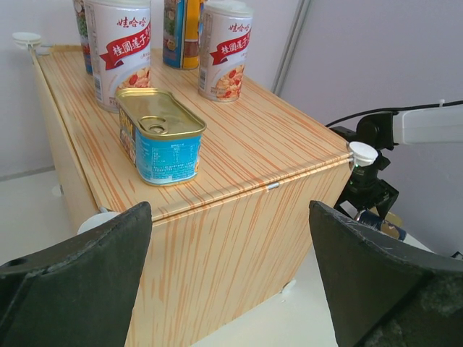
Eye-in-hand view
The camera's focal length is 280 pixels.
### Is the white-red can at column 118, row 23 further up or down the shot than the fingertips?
Up

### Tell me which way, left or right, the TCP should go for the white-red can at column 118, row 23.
Left

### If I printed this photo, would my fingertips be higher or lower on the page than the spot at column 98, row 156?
Lower

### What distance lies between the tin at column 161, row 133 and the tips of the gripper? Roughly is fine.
About 9 centimetres

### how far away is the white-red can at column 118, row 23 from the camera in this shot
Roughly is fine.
About 28 centimetres

